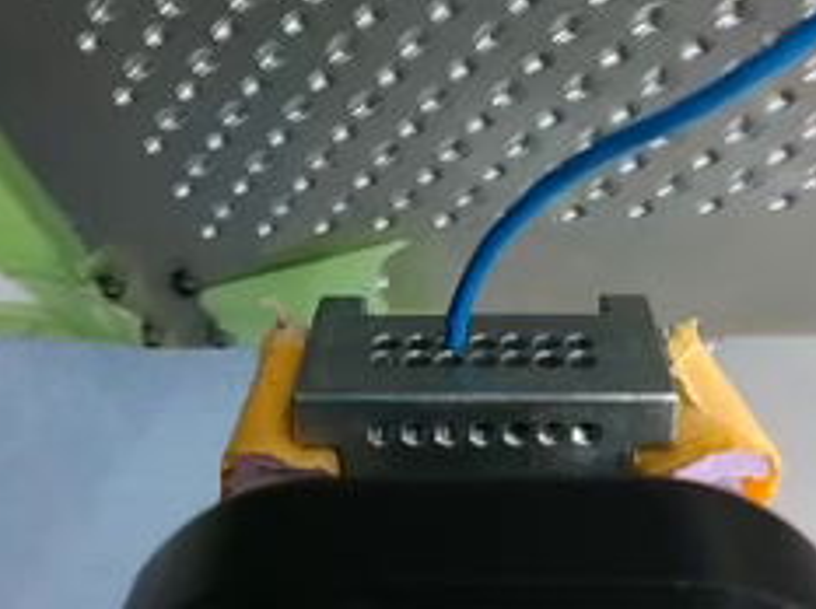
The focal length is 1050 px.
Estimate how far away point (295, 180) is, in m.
0.32
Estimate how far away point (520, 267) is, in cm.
34.1
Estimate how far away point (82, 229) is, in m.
0.36
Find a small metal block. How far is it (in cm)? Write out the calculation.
Position in the image: (537, 404)
Endpoints: (299, 386), (670, 386)
Apparent size = 670 - 299 = 371 px
Actual size ≈ 3.8 cm
Depth = focal length * actual size / apparent size = 1050 * 3.8 / 371 = 10.8 cm
